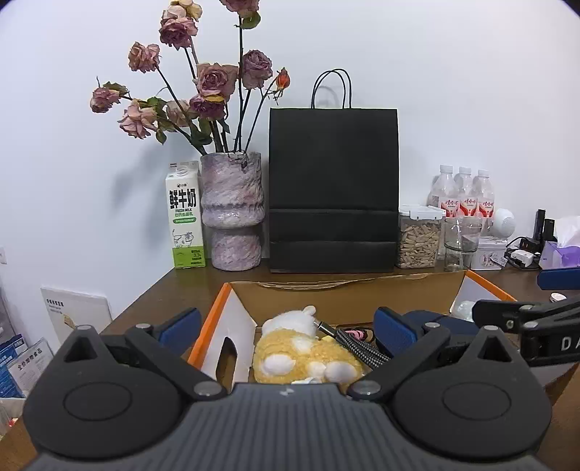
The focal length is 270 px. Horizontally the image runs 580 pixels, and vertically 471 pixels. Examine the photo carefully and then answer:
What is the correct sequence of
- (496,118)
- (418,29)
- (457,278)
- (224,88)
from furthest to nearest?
(496,118) → (418,29) → (224,88) → (457,278)

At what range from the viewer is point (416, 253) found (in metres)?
0.527

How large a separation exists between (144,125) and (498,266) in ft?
2.589

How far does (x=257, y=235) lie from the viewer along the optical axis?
22.31 inches

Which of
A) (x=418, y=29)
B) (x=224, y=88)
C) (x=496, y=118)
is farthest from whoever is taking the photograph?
(x=496, y=118)

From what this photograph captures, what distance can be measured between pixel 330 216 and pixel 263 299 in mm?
252

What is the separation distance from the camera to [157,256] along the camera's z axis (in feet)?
2.250

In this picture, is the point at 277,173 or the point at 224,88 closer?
the point at 224,88

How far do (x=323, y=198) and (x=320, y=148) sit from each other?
9.7cm

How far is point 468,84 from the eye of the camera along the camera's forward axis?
50.6 cm

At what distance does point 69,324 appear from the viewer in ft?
2.568

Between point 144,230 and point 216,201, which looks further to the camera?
point 144,230

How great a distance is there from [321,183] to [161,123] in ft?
1.087

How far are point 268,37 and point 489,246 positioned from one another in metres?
0.714

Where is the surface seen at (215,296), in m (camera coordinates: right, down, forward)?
(-0.124, 0.093, 0.446)

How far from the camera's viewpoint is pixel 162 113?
455mm

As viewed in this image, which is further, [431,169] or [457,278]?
[431,169]

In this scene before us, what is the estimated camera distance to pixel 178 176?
1.746ft

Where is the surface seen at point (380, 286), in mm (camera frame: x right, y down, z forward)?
(115, 55, 323)

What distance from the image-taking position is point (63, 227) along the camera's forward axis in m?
0.689

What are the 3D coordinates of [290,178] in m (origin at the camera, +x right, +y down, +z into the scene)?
(0.006, -0.123, 0.507)

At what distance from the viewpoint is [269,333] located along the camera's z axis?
23.9 cm

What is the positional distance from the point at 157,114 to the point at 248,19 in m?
0.250
